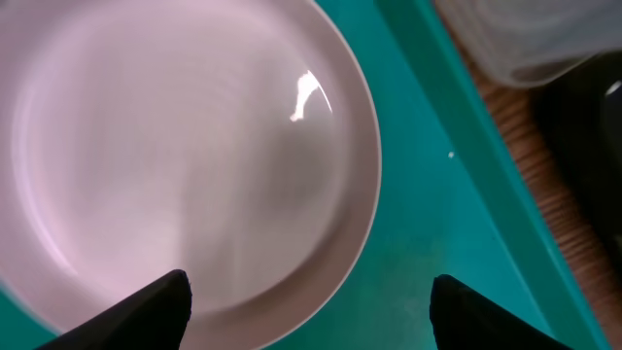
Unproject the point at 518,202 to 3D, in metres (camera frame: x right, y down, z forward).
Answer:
(0.097, 0.012, 0.147)

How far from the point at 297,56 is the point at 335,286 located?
106mm

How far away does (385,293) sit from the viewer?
0.543ft

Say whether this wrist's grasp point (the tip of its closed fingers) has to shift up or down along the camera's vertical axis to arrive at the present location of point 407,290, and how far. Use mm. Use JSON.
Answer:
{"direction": "down", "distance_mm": 26}

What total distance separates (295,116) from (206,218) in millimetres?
66

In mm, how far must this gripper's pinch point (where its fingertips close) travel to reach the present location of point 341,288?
76

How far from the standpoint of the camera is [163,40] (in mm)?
143

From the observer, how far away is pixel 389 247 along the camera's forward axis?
0.16 metres

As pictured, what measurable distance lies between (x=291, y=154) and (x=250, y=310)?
0.09m

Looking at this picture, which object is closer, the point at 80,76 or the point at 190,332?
the point at 80,76

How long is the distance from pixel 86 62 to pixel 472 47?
0.18m

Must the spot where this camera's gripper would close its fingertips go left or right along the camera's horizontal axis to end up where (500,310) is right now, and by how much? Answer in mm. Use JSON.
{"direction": "right", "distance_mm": 43}

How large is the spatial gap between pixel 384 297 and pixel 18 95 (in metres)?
0.20

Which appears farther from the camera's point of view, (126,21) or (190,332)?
(190,332)

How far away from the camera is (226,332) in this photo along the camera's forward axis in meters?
0.17

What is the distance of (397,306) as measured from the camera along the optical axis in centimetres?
16.6

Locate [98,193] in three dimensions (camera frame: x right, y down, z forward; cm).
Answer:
(-10.3, 0.8, 15.0)

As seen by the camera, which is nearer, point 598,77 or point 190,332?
point 598,77

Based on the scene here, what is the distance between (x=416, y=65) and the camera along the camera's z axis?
0.489ft

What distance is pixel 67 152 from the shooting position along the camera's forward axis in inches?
5.77

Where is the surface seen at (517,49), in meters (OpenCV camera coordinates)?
(0.096, -0.059, 0.146)

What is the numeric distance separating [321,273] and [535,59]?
0.14 metres

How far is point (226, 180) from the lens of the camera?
0.15 metres

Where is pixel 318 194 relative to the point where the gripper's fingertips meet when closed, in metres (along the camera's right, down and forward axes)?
(0.004, -0.025, 0.057)

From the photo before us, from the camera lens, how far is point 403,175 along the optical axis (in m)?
0.16
